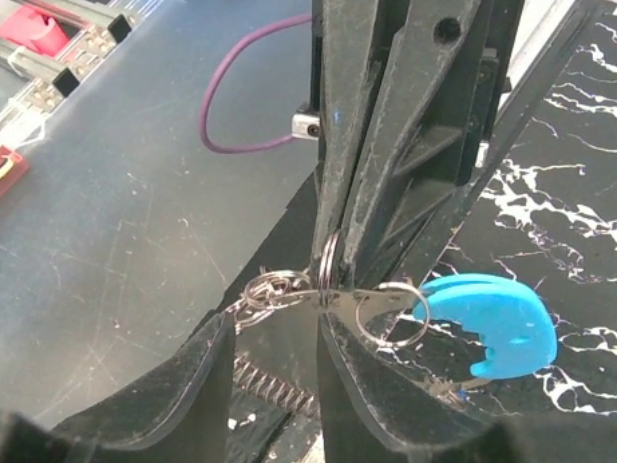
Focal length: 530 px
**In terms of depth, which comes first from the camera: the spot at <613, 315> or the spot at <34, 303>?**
Looks like the spot at <613, 315>.

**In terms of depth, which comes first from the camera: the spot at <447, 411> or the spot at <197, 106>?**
Looks like the spot at <447, 411>.

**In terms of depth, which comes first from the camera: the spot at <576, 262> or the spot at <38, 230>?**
Looks like the spot at <576, 262>.

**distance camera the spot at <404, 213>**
Its depth is about 18.5 centimetres.

